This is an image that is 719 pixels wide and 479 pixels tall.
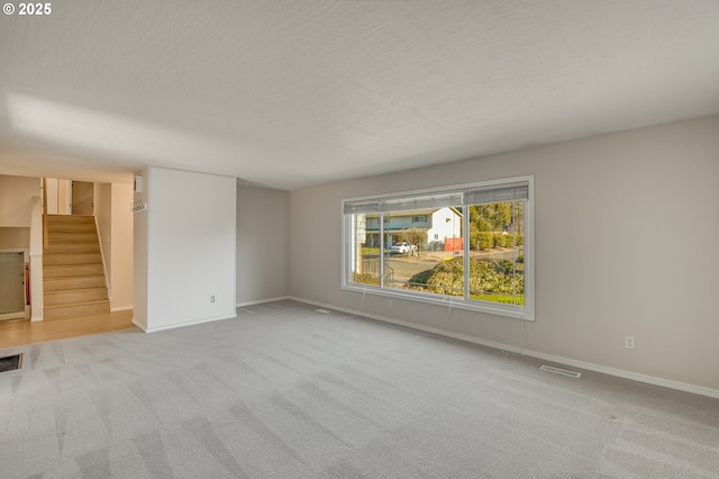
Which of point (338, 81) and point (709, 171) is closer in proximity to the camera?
point (338, 81)

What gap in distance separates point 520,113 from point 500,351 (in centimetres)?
265

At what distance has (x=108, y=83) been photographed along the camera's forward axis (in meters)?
2.21

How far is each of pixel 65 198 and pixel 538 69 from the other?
36.3 ft

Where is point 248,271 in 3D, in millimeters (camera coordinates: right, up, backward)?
(-2211, -640, -6617)

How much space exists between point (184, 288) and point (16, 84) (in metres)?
3.41

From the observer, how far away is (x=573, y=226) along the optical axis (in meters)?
3.52

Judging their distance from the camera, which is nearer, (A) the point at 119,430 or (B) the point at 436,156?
(A) the point at 119,430

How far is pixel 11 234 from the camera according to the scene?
5.75 meters

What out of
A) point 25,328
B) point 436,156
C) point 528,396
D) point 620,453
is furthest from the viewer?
point 25,328

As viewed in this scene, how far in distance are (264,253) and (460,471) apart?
5.67 meters

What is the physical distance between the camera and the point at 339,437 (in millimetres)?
2234

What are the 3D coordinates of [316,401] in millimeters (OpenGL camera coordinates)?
(-355, -1332, -2719)

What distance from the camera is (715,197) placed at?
9.21 feet

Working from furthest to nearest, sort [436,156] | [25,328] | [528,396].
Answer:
[25,328], [436,156], [528,396]

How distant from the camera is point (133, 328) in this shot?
493 cm

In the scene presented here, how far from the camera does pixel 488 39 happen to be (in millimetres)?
1760

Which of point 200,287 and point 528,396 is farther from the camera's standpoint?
point 200,287

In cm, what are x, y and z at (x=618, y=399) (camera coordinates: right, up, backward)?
(215, -133, -275)

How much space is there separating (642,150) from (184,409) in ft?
15.2

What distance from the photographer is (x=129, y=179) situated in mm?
5836

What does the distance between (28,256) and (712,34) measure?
888 centimetres

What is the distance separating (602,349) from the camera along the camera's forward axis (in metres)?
3.33
